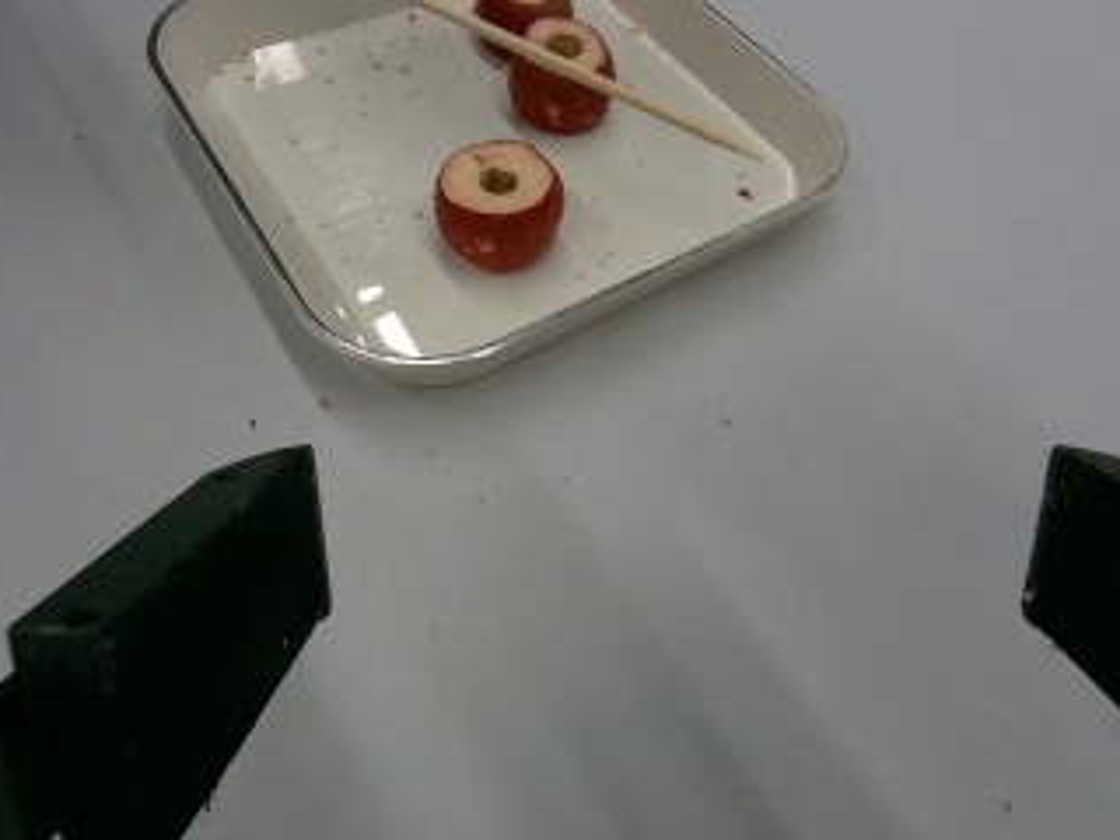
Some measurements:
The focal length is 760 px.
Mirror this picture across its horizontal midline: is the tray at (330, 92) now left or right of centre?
left
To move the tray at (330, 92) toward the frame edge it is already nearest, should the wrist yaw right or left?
right
